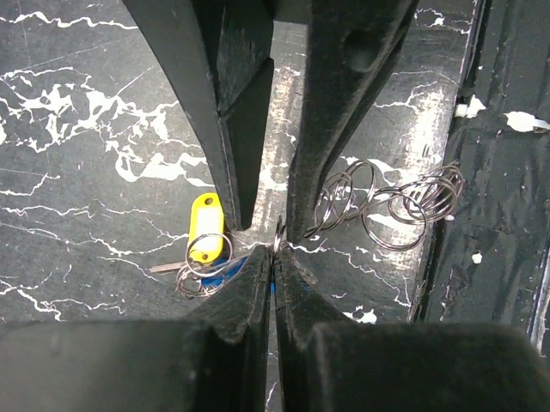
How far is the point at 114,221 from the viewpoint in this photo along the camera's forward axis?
26.0 centimetres

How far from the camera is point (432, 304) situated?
0.760 feet

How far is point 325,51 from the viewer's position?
77 mm

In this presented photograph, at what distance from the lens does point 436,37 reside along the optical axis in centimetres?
23.9

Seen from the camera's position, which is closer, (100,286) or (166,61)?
(166,61)

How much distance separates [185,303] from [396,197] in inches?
6.13

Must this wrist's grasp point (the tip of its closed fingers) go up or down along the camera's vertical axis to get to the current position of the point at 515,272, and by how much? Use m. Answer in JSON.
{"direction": "down", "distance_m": 0.022}

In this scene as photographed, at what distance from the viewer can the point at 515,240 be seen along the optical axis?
0.23 m

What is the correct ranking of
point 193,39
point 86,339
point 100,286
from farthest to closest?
point 100,286 → point 193,39 → point 86,339

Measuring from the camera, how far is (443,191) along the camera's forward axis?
234 mm

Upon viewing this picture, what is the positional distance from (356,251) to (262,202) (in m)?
0.07

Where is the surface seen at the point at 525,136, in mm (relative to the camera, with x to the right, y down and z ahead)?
(157, -43, 230)

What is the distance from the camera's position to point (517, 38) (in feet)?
0.77

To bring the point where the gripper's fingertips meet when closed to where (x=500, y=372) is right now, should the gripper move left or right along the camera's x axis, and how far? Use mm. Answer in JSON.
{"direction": "right", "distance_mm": 20}

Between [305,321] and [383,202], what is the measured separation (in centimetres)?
17.7

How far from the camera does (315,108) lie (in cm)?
8.9

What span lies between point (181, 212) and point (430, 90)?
182 mm

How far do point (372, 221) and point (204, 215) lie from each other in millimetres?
108

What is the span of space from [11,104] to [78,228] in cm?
11.0

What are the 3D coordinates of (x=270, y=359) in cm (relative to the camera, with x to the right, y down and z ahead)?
(-0.1, 3.2, 7.6)

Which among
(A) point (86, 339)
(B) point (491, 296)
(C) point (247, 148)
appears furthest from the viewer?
(B) point (491, 296)

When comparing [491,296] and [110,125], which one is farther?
[110,125]

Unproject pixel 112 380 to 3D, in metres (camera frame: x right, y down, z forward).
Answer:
(-0.013, 0.014, 0.030)

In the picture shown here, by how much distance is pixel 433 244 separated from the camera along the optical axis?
0.23m

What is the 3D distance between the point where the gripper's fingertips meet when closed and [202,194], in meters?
0.12

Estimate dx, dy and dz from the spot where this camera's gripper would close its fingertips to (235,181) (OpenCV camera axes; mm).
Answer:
(-12, -27, -29)

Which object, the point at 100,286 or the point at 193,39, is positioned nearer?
the point at 193,39
